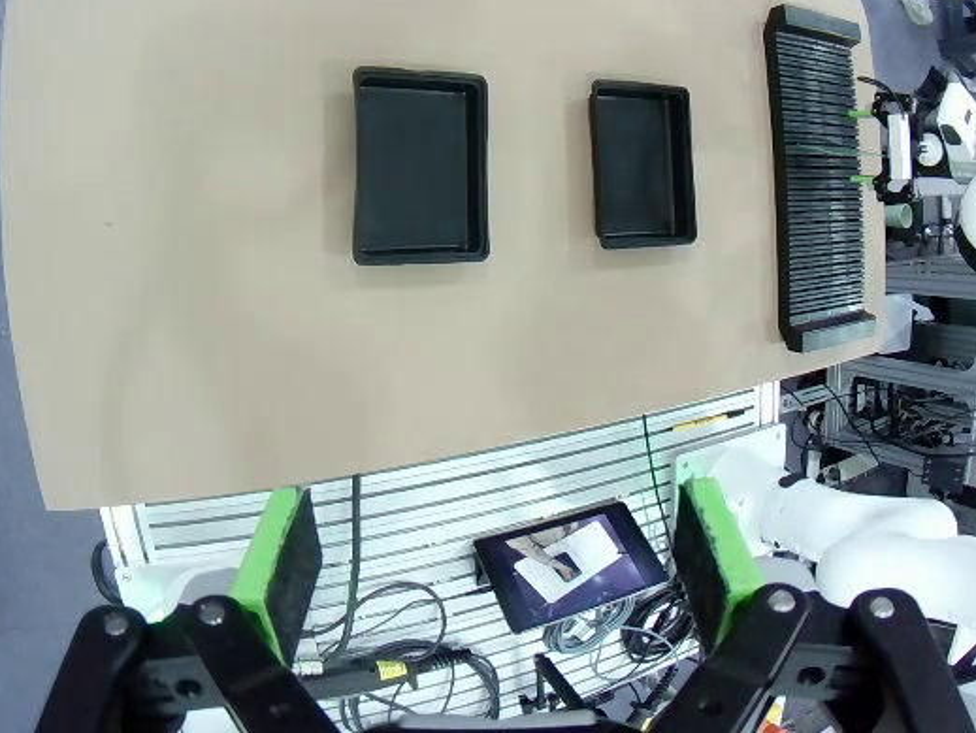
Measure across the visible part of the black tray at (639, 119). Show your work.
Physical span ~ 18.9 cm
Edge pixels: (638, 83), (647, 245)
Apparent span = sqrt((647 - 638)**2 + (245 - 83)**2) = 162 px
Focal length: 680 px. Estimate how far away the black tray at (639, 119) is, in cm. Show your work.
Depth = focal length * physical span / apparent span = 680 * 18.9 / 162 = 79.3 cm
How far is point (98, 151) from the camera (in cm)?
54.9
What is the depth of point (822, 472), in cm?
219.0
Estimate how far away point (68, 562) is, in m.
1.299
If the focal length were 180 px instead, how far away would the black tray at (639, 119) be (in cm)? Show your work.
Depth = focal length * physical span / apparent span = 180 * 18.9 / 162 = 21.0 cm
